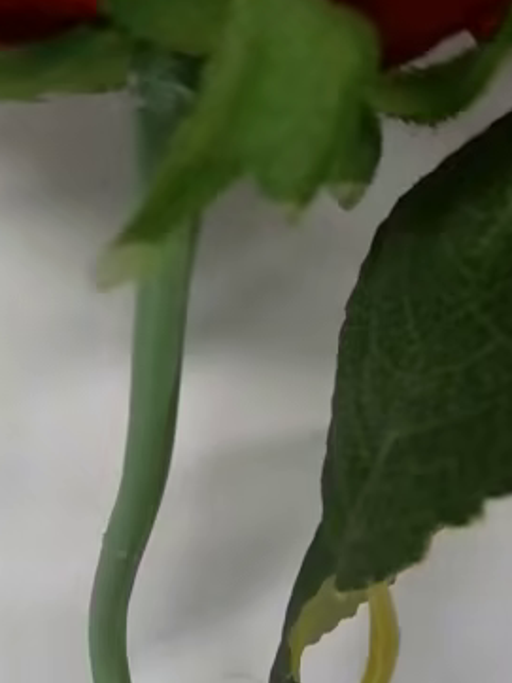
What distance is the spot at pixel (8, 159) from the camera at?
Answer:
4.0 in
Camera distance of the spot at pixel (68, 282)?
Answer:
4.0 in
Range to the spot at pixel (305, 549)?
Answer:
4.2 in
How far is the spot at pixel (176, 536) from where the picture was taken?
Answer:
4.1 in
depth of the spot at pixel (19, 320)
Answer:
4.0 in
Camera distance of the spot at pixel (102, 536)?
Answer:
4.1 in
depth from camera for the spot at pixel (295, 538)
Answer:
4.2 in
